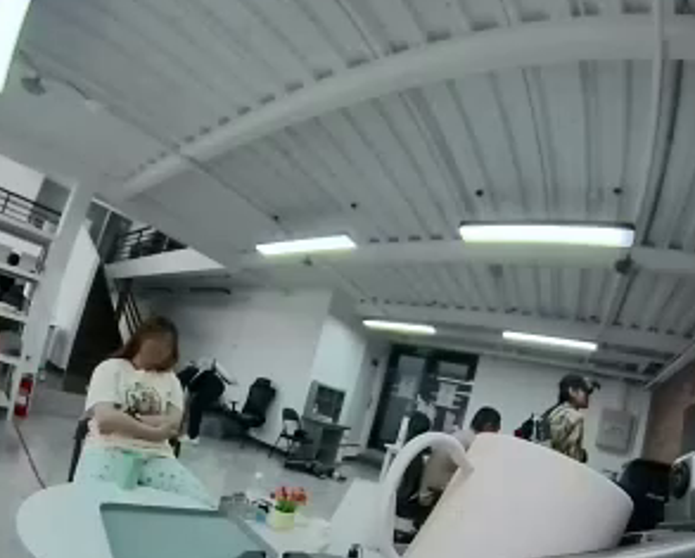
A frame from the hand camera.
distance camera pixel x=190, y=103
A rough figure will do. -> 256 centimeters
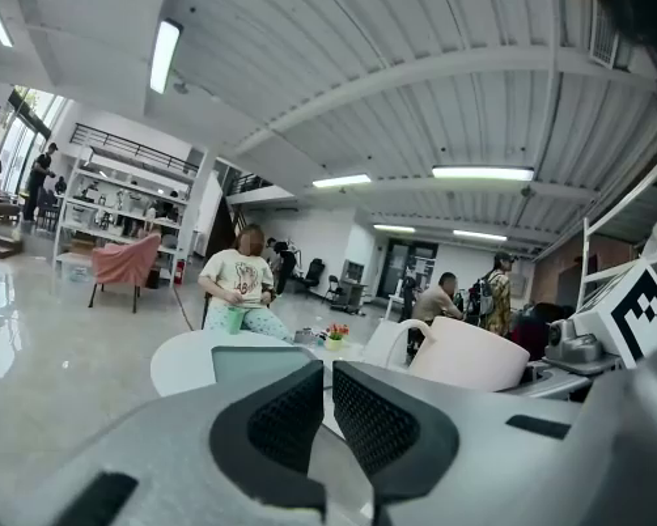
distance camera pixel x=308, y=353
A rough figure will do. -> 67 centimeters
